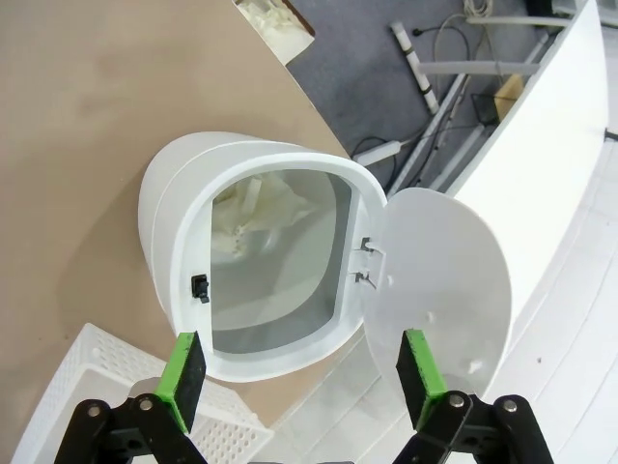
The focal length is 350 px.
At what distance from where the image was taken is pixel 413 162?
1.653m

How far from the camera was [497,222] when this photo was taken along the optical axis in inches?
23.15

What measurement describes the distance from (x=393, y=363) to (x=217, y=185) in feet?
0.433

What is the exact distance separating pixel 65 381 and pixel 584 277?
1.647 metres

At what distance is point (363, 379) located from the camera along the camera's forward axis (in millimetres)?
1392

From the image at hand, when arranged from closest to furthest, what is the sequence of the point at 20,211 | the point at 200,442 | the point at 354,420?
the point at 20,211 < the point at 200,442 < the point at 354,420

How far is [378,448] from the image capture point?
116.7cm

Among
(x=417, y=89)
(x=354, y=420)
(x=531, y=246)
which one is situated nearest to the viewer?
(x=531, y=246)

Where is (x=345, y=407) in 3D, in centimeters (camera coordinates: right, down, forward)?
(14.8, 69.5, 135.0)

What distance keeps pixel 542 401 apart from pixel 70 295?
1393mm

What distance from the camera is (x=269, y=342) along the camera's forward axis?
0.732 ft

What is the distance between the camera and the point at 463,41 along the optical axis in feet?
5.290

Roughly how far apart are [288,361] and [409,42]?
5.226ft

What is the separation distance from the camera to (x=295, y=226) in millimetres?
278

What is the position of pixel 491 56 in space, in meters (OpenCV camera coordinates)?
(1.156, -1.165, 1.806)

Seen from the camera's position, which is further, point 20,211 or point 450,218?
point 20,211

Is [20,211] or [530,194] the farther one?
[530,194]

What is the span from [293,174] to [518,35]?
2.666 metres

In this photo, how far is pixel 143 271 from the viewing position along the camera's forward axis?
27.5cm

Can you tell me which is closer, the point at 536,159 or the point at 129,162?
the point at 129,162

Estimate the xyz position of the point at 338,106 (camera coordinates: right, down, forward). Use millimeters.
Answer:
(116, -539, 1352)

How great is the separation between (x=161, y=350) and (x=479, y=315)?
0.949 ft

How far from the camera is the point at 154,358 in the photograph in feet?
0.978
